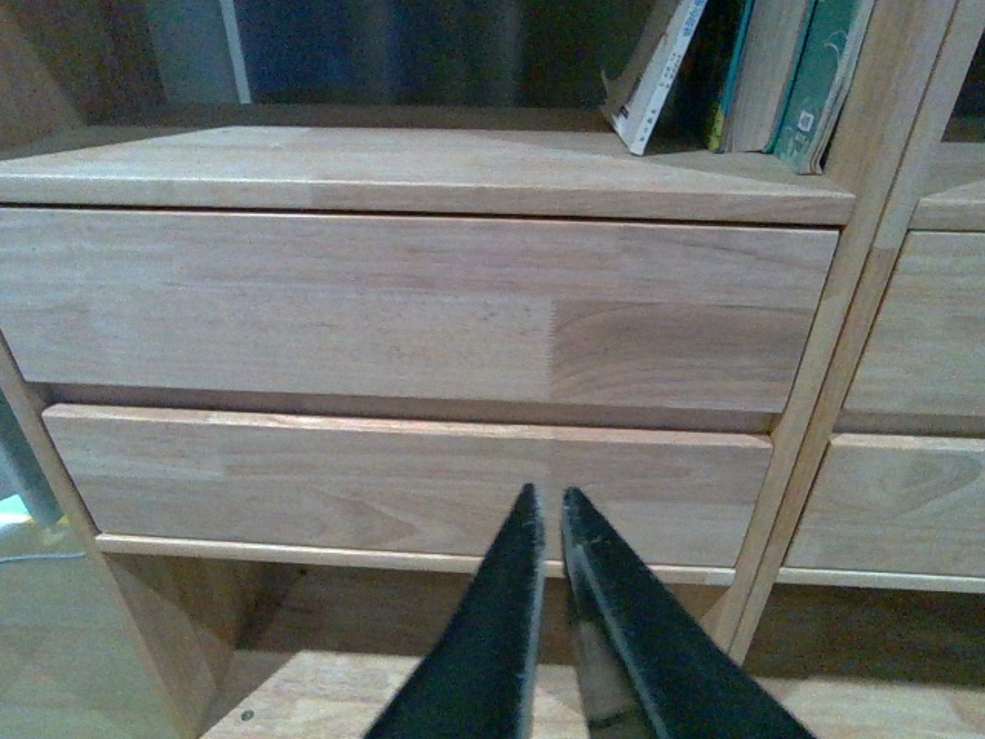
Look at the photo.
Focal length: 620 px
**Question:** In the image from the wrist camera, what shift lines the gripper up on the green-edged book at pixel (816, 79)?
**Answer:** I'd say 7.7 inches right and 1.6 inches up.

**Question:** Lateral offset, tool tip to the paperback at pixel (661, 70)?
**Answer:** Something like 4.1 inches right.

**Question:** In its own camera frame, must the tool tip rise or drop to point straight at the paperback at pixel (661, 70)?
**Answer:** In the picture, up.

